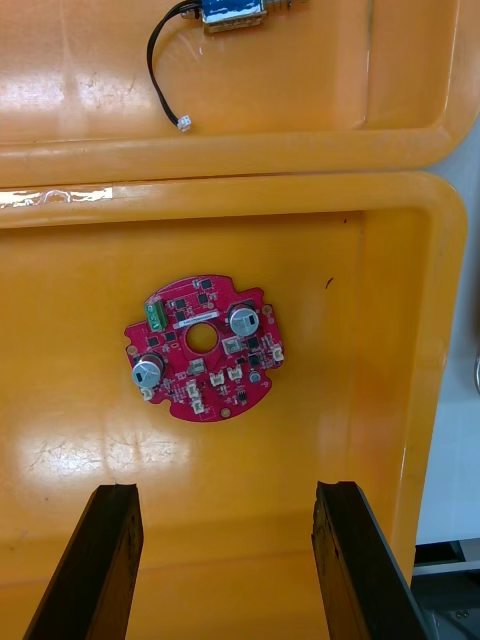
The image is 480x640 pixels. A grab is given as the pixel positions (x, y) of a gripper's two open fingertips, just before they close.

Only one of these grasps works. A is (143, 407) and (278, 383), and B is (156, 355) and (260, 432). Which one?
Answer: A

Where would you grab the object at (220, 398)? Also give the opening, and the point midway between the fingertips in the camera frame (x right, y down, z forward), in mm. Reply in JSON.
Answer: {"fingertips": [[164, 289], [166, 421]], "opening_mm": 88, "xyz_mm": [-39, 30, 239]}

